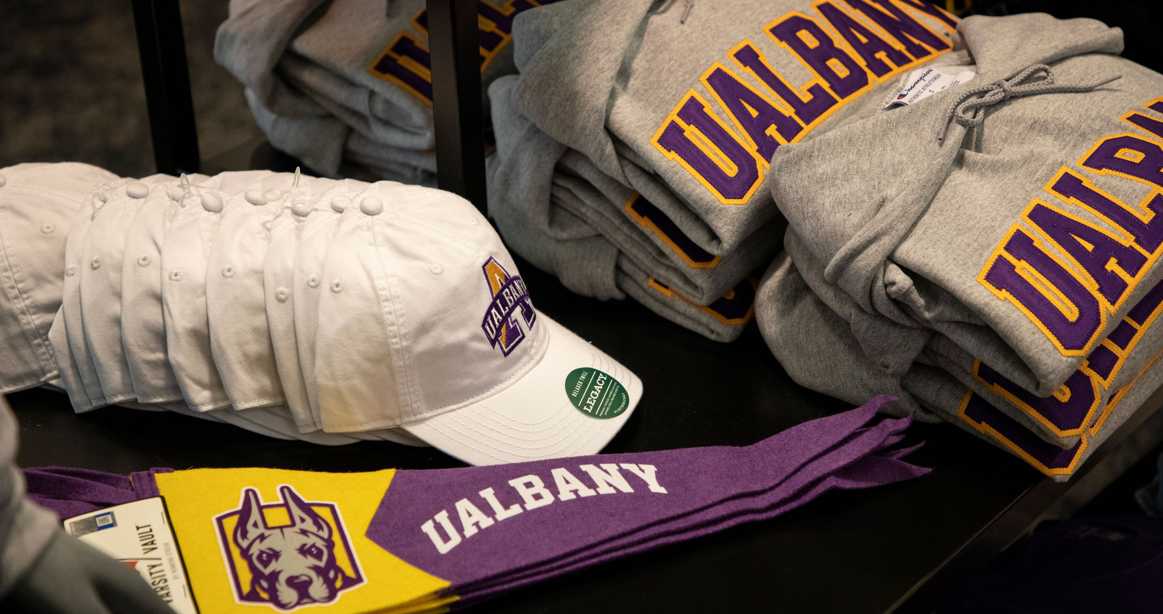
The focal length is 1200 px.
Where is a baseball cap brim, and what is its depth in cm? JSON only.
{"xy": [537, 408], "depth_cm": 79.0}
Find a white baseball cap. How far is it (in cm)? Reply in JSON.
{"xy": [452, 339], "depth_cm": 75.5}
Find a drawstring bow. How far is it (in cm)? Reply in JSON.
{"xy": [1007, 92], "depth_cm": 84.9}
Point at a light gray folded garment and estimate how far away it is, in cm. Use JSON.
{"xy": [605, 209], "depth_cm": 91.8}
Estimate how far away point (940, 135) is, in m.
0.815
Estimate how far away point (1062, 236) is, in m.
0.774
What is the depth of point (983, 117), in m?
0.840
